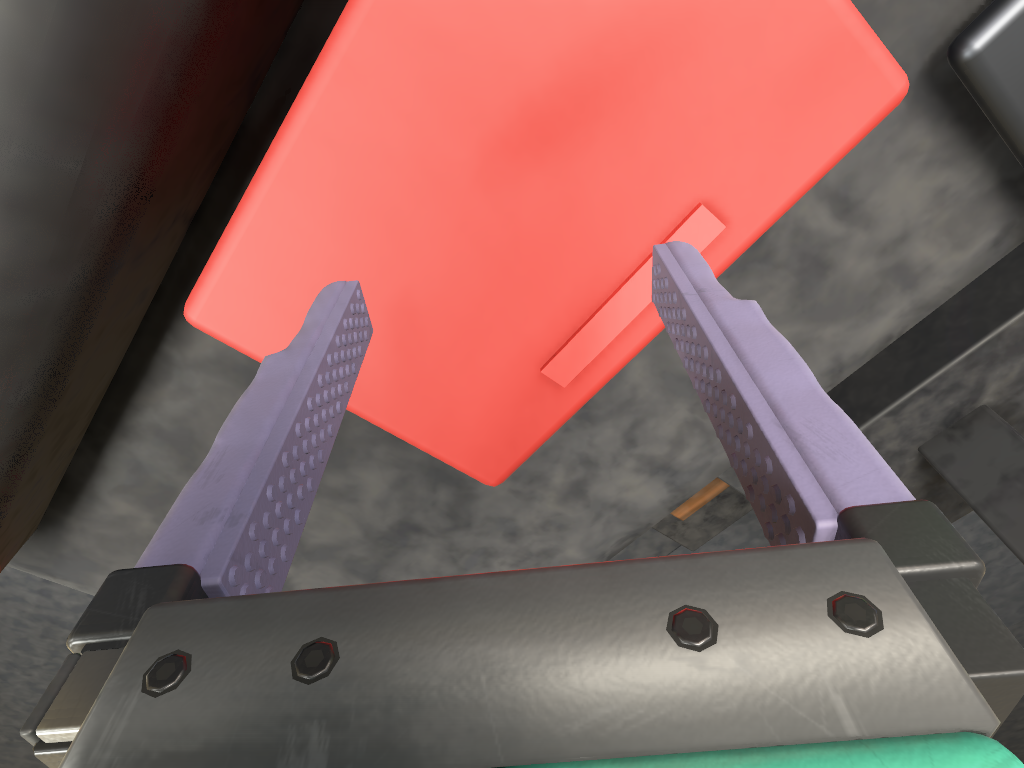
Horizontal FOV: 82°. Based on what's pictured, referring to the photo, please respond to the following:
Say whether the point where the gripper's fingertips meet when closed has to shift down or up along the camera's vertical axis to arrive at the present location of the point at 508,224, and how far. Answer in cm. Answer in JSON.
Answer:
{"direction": "up", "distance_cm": 3.8}

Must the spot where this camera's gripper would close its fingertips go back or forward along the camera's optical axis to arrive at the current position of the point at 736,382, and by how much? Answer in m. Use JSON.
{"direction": "back", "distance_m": 0.062}

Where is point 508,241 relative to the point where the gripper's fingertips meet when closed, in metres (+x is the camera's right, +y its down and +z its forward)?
(0.000, -0.032, 0.076)

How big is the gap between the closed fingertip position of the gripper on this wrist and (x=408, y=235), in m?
0.09

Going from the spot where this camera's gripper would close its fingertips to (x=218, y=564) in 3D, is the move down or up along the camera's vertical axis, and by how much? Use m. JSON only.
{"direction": "down", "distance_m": 0.053}

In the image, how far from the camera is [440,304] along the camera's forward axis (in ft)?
0.84

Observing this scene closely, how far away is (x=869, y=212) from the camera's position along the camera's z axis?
377 millimetres

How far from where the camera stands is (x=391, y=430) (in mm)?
296

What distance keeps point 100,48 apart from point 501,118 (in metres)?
0.13

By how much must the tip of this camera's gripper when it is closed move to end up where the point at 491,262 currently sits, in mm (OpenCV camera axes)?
(-7, -24, 81)

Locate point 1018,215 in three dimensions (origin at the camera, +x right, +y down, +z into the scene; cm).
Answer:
(33.1, -11.0, 38.2)

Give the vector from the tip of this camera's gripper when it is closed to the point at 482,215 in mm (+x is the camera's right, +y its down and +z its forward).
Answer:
(-11, -41, 69)

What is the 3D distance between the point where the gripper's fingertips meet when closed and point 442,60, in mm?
97

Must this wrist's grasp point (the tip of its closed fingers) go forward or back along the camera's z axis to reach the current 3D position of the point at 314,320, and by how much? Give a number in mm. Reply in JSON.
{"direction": "back", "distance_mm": 22}

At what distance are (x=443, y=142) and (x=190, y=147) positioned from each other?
134mm

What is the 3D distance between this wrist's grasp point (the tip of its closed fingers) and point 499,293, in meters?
0.09

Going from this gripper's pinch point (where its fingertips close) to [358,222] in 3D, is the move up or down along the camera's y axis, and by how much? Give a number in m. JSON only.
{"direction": "up", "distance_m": 0.038}

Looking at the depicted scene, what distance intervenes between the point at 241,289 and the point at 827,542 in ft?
0.81

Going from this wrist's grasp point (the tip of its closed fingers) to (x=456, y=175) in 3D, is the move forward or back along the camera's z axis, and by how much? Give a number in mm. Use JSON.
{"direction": "forward", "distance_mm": 60}

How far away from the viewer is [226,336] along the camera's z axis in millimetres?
262
